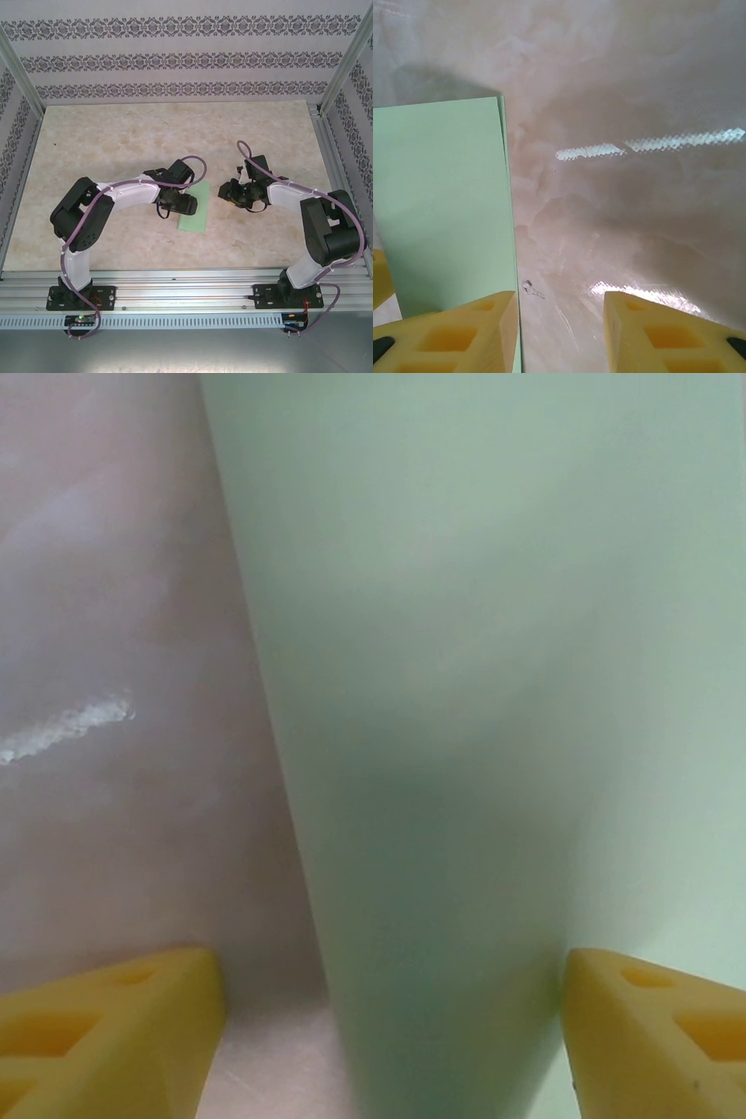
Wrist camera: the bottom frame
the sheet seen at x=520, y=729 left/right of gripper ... Right
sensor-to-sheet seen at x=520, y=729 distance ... 3.8 inches
